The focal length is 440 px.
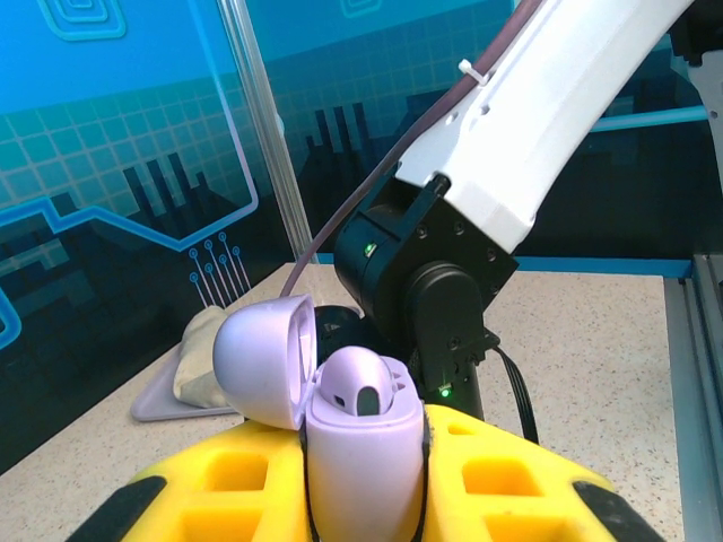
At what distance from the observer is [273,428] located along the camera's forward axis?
76 millimetres

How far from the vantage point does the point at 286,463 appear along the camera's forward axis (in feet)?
0.22

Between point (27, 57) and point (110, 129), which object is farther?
point (110, 129)

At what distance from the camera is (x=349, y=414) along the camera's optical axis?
71 mm

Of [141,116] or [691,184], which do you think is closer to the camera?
[691,184]

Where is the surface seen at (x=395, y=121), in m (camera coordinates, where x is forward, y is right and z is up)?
(0.785, 0.062, 0.266)

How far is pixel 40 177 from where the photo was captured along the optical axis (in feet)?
1.90

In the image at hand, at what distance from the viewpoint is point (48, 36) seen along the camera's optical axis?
0.58 meters

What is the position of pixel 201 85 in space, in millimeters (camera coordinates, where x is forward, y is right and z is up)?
(786, -287, 333)

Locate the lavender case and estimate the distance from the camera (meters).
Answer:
(363, 486), 0.067 meters

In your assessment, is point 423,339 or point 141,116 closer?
point 423,339

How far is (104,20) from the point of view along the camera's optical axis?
0.64 m

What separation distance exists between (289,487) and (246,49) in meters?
0.92

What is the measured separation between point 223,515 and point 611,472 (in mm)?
416

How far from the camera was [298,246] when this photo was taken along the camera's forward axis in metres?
1.00

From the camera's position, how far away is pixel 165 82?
72.7cm

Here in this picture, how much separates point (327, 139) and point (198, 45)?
0.28m

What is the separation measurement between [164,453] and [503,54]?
1.759 feet
